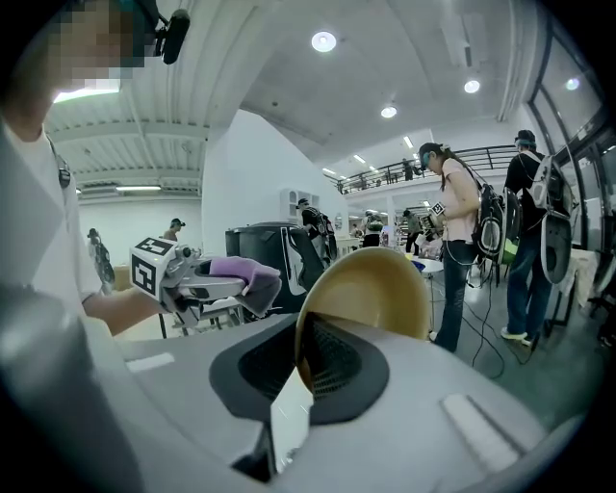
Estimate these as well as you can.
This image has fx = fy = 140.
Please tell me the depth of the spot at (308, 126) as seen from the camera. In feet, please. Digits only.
17.2
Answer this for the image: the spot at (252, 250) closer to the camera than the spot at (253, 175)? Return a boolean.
True
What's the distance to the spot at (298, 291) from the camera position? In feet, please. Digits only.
5.2
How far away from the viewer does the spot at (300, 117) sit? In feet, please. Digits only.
15.5
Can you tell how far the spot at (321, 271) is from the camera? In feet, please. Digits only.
3.7
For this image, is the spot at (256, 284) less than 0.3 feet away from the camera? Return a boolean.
False
